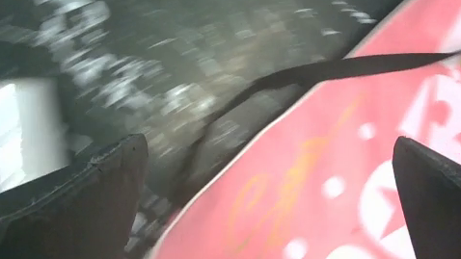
(1) Does the white tube at (4, 131) appear on the left or right relative to the tool tip?
Solution: left
(2) After going 42 millimeters forward, am I still short of the pink cover at (376, 189)? Answer yes or no.
Solution: yes
(3) The pink cover at (376, 189) on the left side of the tool? Answer yes or no.
Solution: no
